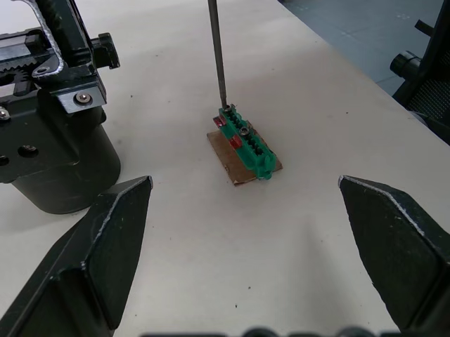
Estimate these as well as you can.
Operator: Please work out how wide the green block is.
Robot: Around 14 mm
